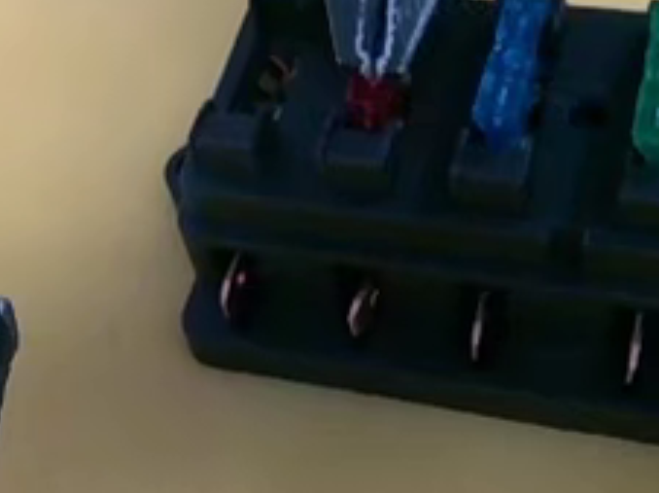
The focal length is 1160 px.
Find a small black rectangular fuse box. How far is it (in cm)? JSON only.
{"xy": [570, 231], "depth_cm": 12.4}
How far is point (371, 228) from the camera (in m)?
0.13
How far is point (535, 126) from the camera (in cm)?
12.9
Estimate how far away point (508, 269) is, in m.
0.13
